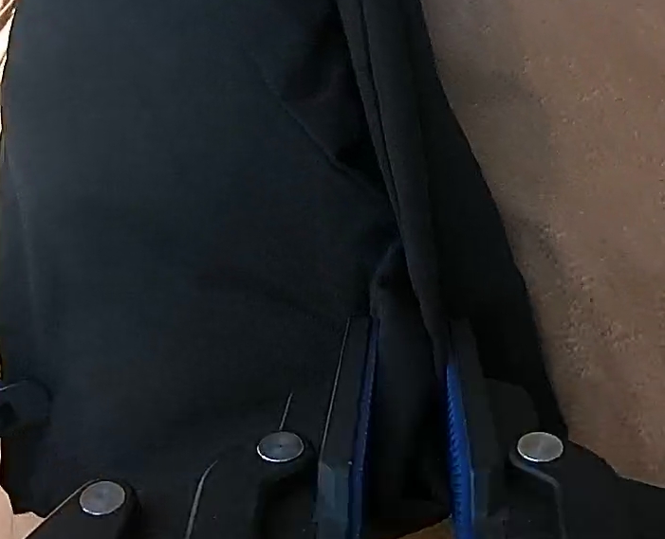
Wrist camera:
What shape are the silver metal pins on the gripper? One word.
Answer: round
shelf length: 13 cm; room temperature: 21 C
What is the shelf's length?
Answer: 13 cm
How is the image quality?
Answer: dim and slightly soft
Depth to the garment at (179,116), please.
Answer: The garment at (179,116) sits 7.2 inches from the camera.
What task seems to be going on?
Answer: handling or folding dark fabric
